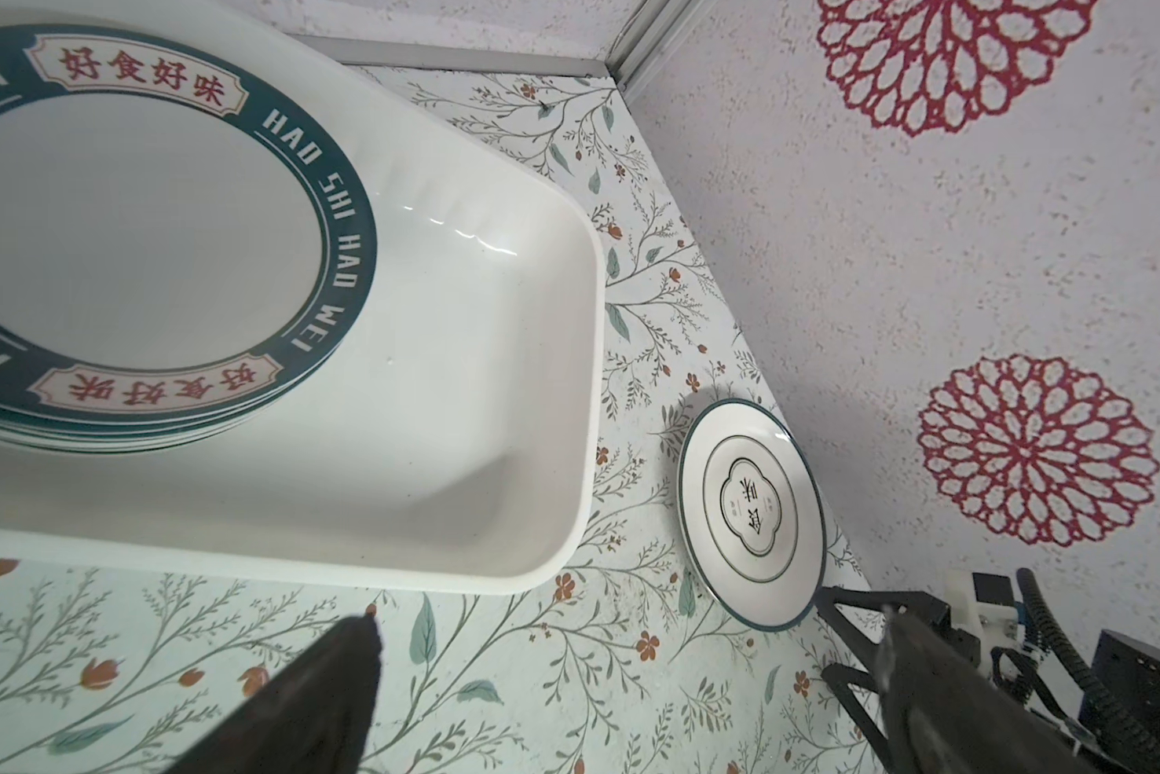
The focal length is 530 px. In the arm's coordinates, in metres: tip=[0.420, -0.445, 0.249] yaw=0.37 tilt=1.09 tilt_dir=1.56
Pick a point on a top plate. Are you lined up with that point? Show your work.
Top plate: at (150, 241)
Going straight down, the gripper lands at: (363, 648)
Error right in the picture ≈ -0.132 m
Error up in the picture ≈ 0.151 m
Picture right, in the arm's axes = (cos(yaw), sin(yaw)) = (cos(0.37), sin(0.37)) = (0.932, 0.362)
Picture up, in the arm's axes = (-sin(yaw), cos(yaw)) = (-0.362, 0.932)
Move = error right * picture right + error up * picture up = -0.132 * (0.932, 0.362) + 0.151 * (-0.362, 0.932) = (-0.178, 0.093) m
Goal = tip + move = (0.420, -0.445) + (-0.178, 0.093) = (0.242, -0.352) m
Length of the move = sqrt((-0.178)^2 + 0.093^2) = 0.201 m
Lined up (within 0.02 m)? 0.201 >= 0.02, so no
